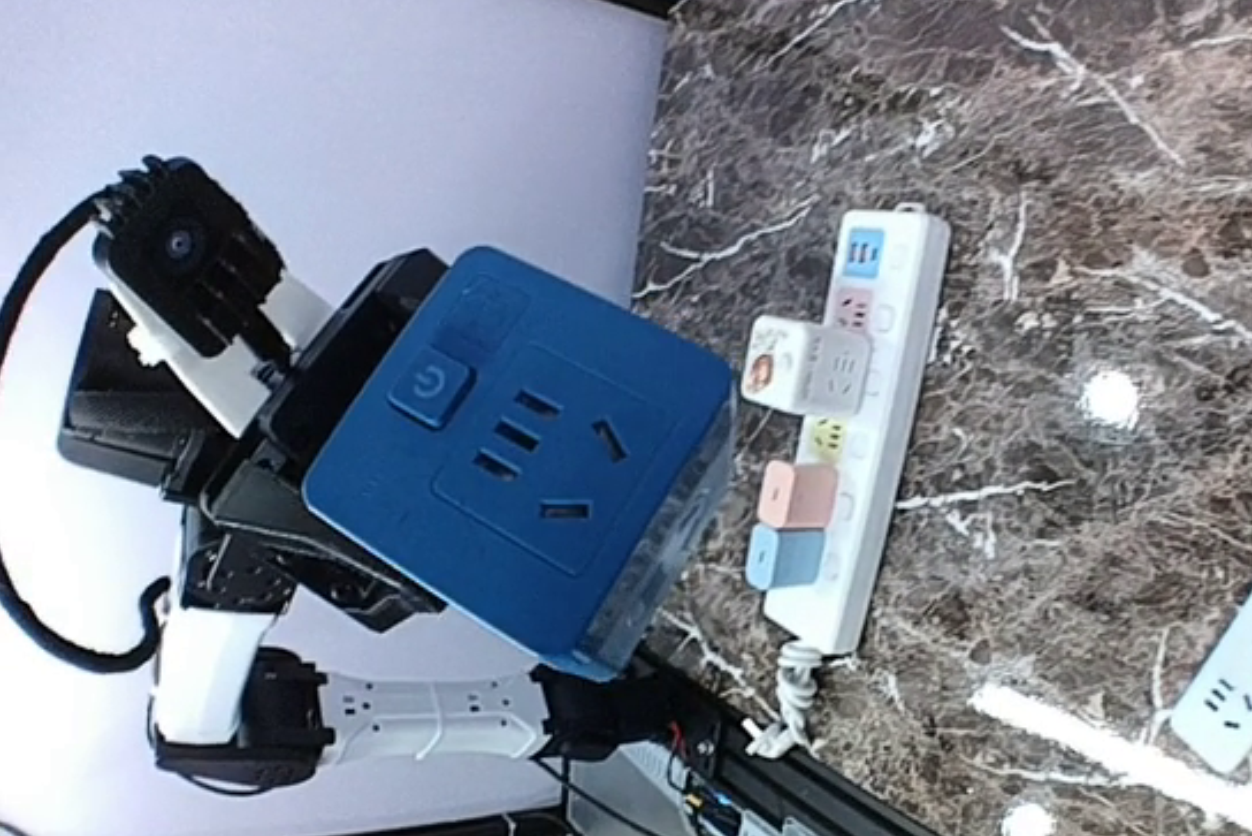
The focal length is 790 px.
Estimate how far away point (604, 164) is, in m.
0.821
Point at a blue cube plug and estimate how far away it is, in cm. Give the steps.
Position in the image: (530, 457)
Edge pixels: (446, 600), (626, 310)
Size in the image = √((626 - 446)² + (600 - 310)²) = 341 px
Physical size ≈ 5.8 cm
Distance = focal length · physical size / size in the image = 790 · 5.8 / 341 = 13.4 cm
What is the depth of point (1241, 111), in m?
0.304
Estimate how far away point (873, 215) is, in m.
0.490
